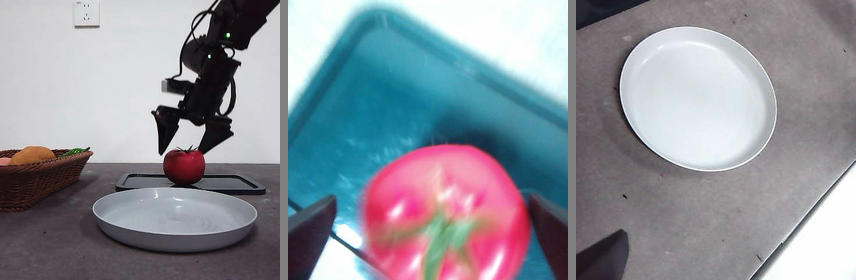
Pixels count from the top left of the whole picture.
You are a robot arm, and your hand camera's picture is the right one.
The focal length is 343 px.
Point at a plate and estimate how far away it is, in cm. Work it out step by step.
Position in the image: (698, 97)
Edges: (620, 73), (775, 124)
Size in pixels = sqrt((775 - 620)^2 + (124 - 73)^2) = 163 px
True size: about 18.9 cm
Depth = focal length * true size / size in pixels = 343 * 18.9 / 163 = 39.8 cm
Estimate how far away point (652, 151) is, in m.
0.38
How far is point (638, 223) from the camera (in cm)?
34.9
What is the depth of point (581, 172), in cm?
34.5
